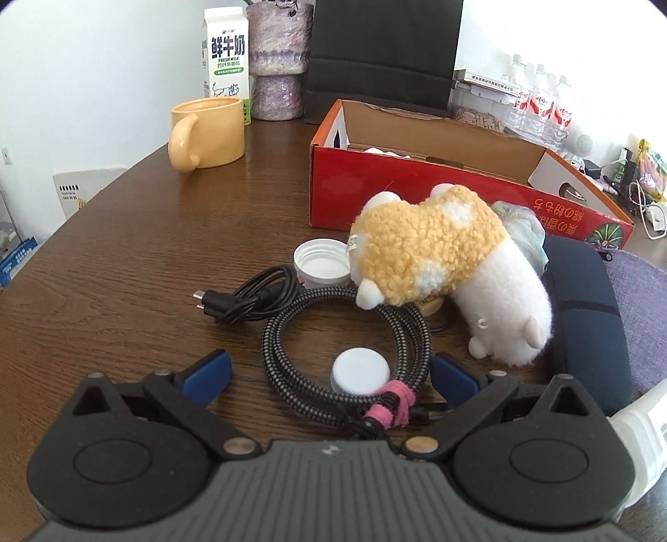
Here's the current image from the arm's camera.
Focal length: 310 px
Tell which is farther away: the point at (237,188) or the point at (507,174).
point at (507,174)
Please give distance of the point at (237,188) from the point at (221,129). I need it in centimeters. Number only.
8.9
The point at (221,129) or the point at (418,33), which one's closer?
point at (221,129)
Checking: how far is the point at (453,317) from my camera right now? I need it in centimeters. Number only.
19.1
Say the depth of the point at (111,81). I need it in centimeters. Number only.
55.0
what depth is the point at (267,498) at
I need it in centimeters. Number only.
4.3
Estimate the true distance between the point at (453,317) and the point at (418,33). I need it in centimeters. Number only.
49.0
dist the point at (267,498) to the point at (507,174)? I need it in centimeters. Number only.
50.5
